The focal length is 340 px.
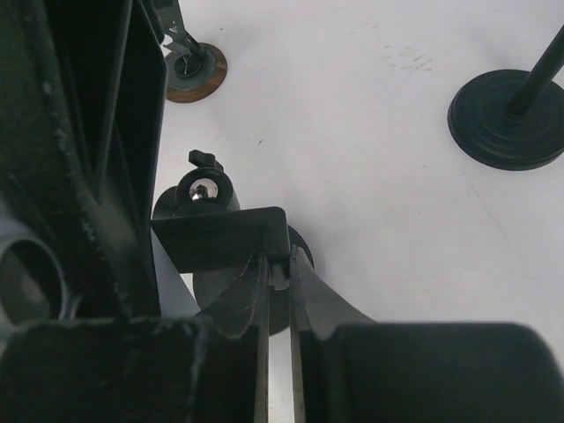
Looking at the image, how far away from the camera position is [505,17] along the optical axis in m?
0.394

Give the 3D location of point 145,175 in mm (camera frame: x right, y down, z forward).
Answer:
(-38, -11, 94)

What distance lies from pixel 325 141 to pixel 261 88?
0.109 meters

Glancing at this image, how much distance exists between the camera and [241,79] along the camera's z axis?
418mm

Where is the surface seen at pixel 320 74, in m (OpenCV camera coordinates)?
(0.044, -0.166, 0.403)

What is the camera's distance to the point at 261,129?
385 mm

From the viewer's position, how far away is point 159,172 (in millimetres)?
384

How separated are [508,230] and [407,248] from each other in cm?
9.1

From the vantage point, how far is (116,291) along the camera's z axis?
0.071 meters

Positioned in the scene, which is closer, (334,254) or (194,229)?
(194,229)

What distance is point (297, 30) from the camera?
435 mm

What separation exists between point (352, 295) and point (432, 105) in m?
0.221

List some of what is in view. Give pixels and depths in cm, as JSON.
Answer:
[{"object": "phone", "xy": [220, 238], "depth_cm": 13.7}]

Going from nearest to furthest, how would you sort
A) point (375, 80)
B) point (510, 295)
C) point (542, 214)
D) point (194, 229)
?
point (194, 229) → point (510, 295) → point (542, 214) → point (375, 80)

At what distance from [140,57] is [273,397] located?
0.891 ft

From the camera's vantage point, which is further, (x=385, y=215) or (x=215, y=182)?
(x=385, y=215)

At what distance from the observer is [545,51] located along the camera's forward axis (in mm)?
270

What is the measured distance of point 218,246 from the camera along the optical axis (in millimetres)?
140
